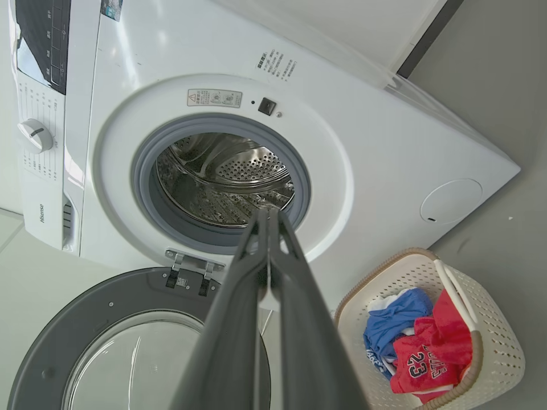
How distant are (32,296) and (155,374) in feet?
3.129

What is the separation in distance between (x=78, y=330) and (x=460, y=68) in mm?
1078

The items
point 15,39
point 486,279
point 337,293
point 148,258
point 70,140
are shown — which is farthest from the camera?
point 337,293

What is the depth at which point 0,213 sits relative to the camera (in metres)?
1.285

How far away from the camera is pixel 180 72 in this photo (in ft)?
1.240

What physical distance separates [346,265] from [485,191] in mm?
310

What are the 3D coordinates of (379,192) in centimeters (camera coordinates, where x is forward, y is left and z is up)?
(52.0, -19.3, 2.4)

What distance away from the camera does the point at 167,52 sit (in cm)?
36.2

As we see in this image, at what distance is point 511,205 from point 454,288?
0.804 ft

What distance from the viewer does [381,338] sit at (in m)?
0.573

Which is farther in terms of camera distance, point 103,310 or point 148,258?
point 148,258

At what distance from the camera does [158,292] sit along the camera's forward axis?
589 mm

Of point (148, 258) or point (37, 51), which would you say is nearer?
point (37, 51)

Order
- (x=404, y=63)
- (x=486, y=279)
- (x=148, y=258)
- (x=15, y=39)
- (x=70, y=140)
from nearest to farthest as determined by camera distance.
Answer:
(x=15, y=39) → (x=70, y=140) → (x=486, y=279) → (x=148, y=258) → (x=404, y=63)

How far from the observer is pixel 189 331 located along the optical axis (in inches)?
22.68

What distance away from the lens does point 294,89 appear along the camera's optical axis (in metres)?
0.395

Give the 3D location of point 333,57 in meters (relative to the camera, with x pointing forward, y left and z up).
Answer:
(0.399, -0.084, 0.210)

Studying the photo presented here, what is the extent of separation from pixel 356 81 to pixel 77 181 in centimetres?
50.9

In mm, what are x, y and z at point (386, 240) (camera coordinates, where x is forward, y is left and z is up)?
(603, -238, -75)

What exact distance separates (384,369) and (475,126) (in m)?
0.577

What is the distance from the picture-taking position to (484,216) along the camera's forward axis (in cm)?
56.3

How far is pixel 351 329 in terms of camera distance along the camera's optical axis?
0.637m

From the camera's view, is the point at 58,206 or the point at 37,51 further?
the point at 58,206
